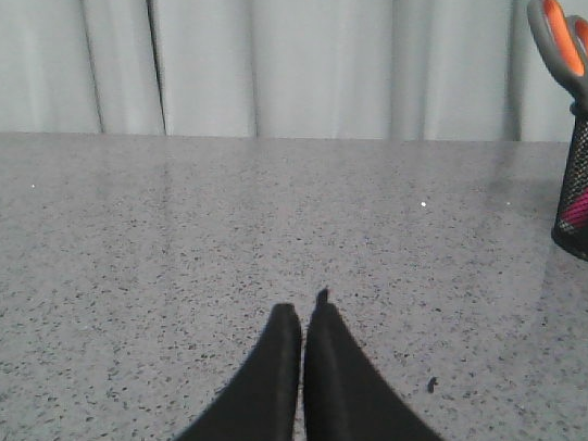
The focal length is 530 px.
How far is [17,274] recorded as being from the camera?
33.6 cm

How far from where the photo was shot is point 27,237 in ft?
1.259

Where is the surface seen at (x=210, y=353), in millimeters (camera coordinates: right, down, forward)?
(-40, 64, 265)

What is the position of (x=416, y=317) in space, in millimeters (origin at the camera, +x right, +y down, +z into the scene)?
(66, 52, 292)

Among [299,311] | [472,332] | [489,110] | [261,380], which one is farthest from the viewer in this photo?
[489,110]

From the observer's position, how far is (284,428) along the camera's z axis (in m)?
0.070

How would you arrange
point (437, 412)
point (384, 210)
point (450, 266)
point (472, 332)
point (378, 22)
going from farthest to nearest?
point (378, 22), point (384, 210), point (450, 266), point (472, 332), point (437, 412)

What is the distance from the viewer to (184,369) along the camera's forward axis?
0.254 metres

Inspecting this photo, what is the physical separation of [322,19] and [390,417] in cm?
56.9

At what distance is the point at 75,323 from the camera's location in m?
0.289

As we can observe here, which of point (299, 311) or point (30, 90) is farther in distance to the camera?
point (30, 90)

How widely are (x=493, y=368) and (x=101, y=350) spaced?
7.37 inches

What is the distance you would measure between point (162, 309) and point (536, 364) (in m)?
0.192

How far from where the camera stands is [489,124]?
0.627 m

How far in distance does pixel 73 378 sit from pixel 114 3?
1.436ft

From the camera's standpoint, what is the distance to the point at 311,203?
0.441 metres

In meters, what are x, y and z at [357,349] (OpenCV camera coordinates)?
(0.011, 0.022, 0.093)

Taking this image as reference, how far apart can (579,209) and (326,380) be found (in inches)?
13.13

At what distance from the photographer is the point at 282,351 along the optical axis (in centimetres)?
9.1

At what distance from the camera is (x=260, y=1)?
58.9cm

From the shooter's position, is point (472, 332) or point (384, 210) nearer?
point (472, 332)

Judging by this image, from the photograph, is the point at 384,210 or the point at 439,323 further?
the point at 384,210

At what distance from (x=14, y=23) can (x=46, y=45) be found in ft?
0.121
